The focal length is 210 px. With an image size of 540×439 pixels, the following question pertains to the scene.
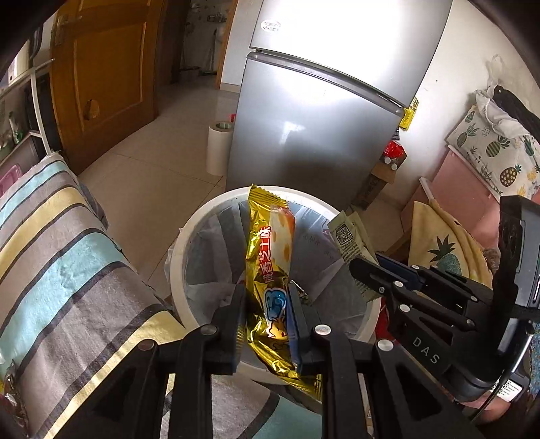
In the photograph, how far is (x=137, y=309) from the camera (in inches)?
4.60

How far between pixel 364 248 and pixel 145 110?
1595mm

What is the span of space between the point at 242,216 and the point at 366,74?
494 mm

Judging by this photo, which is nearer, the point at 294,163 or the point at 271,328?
the point at 271,328

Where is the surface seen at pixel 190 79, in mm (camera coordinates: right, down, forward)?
(-1063, -2161, 2116)

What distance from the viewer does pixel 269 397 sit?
106 millimetres

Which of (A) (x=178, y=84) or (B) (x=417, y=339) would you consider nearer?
(B) (x=417, y=339)

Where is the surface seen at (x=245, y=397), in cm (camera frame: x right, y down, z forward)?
(-1.4, 10.1, 10.1)

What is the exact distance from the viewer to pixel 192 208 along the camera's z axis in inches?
32.53

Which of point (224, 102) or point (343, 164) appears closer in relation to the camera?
point (343, 164)

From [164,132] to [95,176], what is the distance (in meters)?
0.564

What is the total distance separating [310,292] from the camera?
349 millimetres

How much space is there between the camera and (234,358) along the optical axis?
65mm

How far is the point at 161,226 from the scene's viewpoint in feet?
2.422

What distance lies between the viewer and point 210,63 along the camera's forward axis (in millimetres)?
2320

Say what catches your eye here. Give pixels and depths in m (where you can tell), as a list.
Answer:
- gold snack wrapper (270, 243): 0.102 m
- silver two-door refrigerator (324, 111): 0.488 m
- white round trash bin (189, 233): 0.211 m
- pale tiled floor (152, 162): 0.945 m
- white roll (218, 149): 0.846 m
- brown wooden door (101, 78)

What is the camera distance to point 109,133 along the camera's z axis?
87.6 cm

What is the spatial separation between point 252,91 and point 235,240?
470mm
